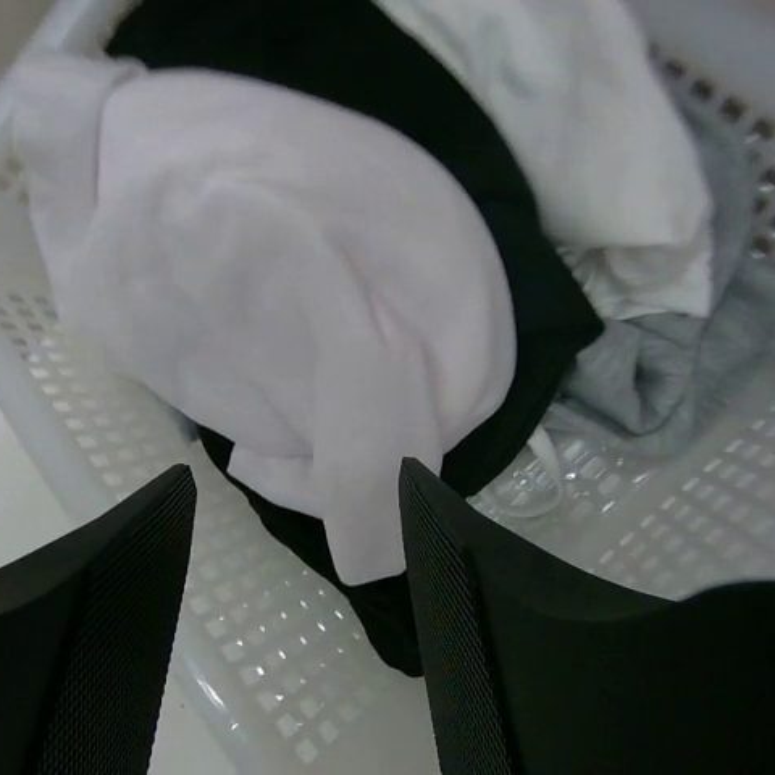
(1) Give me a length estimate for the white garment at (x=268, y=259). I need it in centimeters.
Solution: The maximum extent of the white garment at (x=268, y=259) is roughly 20 cm.
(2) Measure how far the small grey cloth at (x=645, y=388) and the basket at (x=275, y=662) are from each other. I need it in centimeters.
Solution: A straight line from the small grey cloth at (x=645, y=388) to the basket at (x=275, y=662) would be 17 cm long.
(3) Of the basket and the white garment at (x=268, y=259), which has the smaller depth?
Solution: Between the white garment at (x=268, y=259) and the basket, the nearer to the camera turns out to be the white garment.
